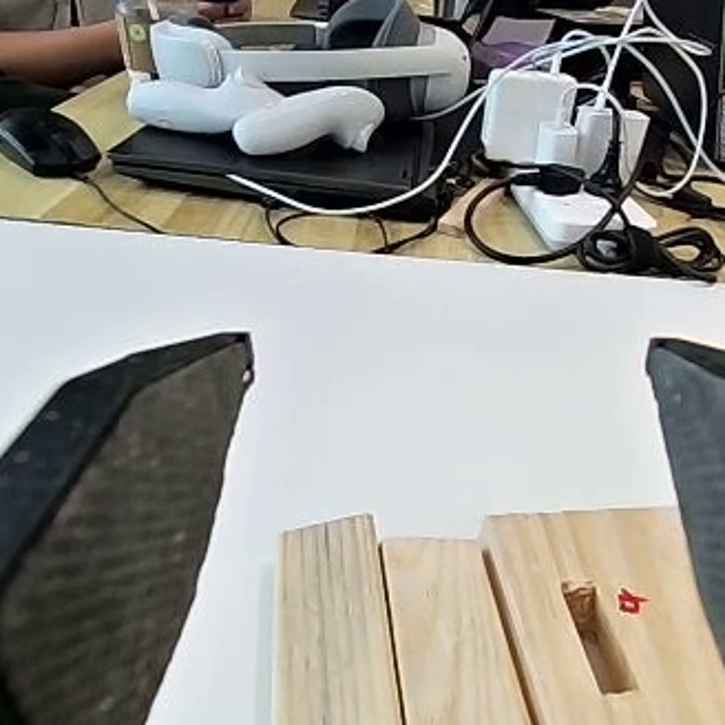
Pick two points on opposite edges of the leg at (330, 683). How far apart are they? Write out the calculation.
True size: about 3.3 cm
Opposite edges: (275, 683), (394, 683)
Size in pixels = 394 - 275 = 119 px
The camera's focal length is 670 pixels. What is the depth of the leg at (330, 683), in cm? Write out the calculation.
Depth = focal length * true size / size in pixels = 670 * 3.3 / 119 = 18.6 cm
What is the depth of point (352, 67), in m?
0.588
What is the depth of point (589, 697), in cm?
19.2
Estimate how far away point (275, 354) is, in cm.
35.5
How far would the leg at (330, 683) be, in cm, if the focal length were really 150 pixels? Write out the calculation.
Depth = focal length * true size / size in pixels = 150 * 3.3 / 119 = 4.2 cm
